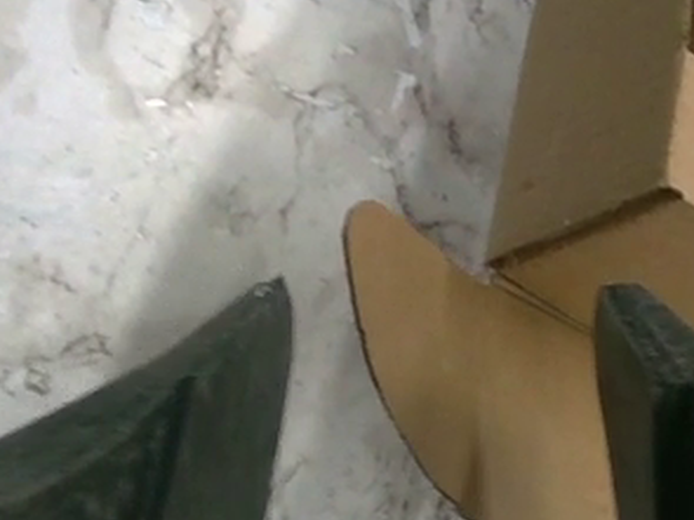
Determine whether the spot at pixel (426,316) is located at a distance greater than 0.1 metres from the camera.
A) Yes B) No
A
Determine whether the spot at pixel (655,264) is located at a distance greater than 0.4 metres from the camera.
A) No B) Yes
A
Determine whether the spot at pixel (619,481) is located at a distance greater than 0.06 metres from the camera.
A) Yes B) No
A
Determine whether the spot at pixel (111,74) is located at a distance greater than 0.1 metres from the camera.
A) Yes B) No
A
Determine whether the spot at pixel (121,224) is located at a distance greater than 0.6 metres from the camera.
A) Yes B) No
B
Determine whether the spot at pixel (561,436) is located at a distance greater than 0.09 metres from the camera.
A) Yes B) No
A
